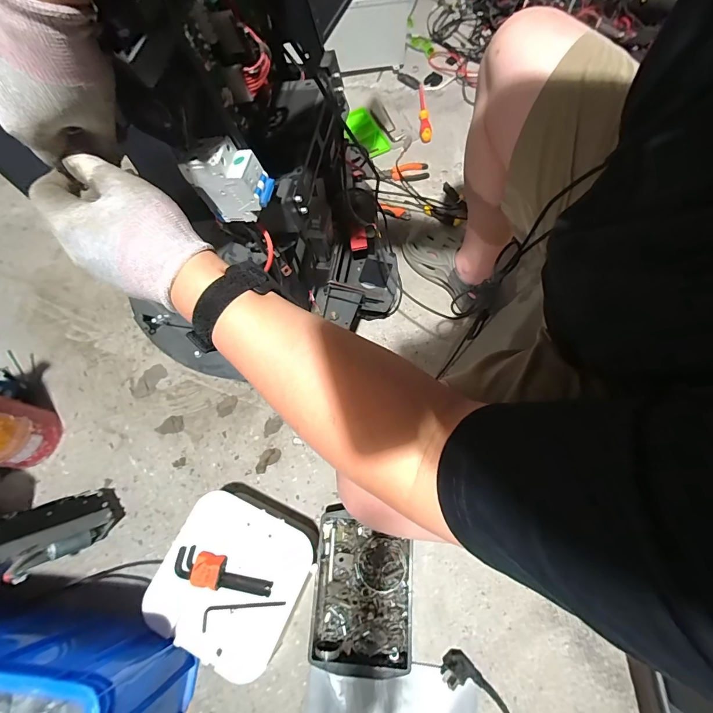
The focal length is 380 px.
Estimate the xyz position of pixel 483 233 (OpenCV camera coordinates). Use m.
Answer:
(0.240, -0.232, 0.713)

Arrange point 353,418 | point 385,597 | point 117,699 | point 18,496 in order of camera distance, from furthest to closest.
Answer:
point 18,496 → point 385,597 → point 117,699 → point 353,418

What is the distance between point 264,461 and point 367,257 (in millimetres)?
518

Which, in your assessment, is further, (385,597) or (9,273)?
(9,273)

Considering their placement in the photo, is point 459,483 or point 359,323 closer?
point 459,483

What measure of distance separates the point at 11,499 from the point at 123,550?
0.886 ft

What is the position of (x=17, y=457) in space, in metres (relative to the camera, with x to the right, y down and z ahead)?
(-0.704, 0.209, 0.787)

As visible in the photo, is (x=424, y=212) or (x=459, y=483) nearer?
(x=459, y=483)

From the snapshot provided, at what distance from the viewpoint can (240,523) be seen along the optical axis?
690mm

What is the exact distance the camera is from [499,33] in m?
0.514

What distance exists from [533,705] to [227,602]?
0.558m

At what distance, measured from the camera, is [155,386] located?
909 millimetres

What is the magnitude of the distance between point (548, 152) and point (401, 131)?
775mm

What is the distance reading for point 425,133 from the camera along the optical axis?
3.672 ft

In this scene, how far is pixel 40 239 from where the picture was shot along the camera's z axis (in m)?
1.082

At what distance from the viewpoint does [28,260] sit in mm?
1051

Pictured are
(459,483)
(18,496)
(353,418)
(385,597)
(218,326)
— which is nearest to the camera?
(459,483)

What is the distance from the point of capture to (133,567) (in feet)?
2.505

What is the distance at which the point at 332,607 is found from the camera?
69.4 centimetres

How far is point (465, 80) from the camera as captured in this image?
1.204 meters

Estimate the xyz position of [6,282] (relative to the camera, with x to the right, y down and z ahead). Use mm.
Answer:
(-936, -198, 1014)

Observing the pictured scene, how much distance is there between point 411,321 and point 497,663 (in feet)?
2.300

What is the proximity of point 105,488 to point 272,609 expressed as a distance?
0.460 m
